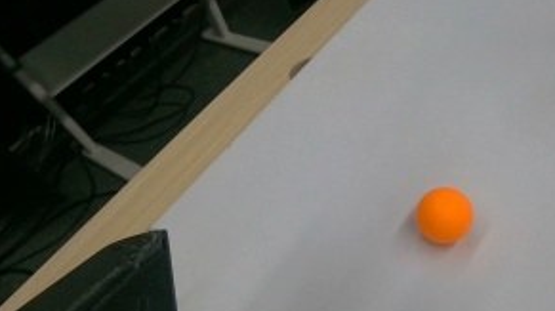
the ball width across (millimetres): 41
